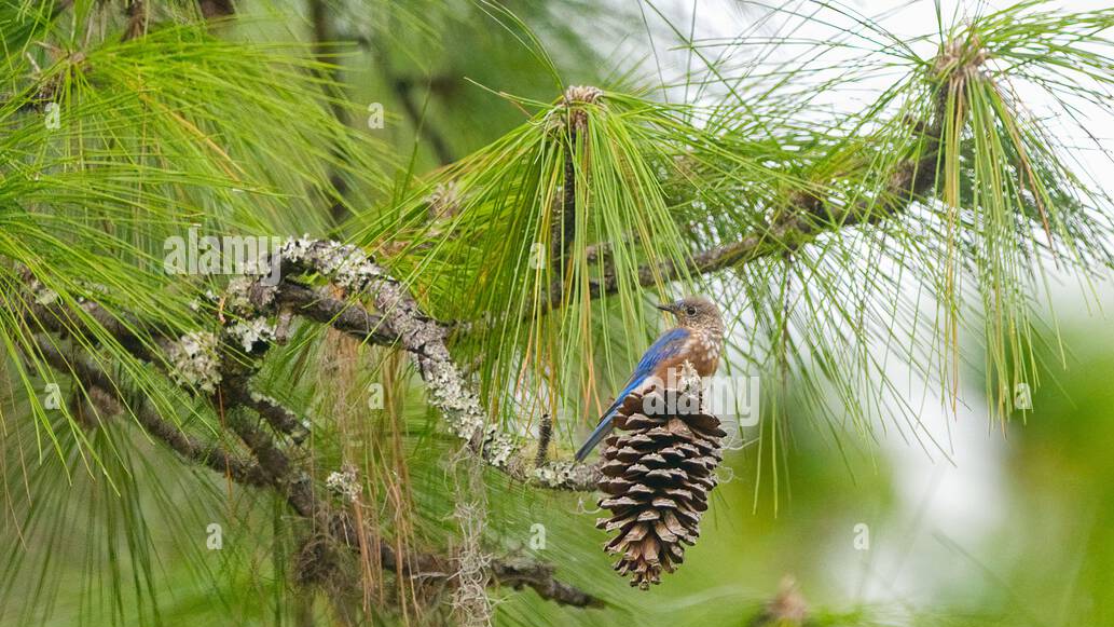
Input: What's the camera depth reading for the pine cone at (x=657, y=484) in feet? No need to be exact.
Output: about 4 feet
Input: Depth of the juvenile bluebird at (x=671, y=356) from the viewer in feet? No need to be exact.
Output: about 5 feet
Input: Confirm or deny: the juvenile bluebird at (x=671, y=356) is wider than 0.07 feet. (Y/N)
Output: Y
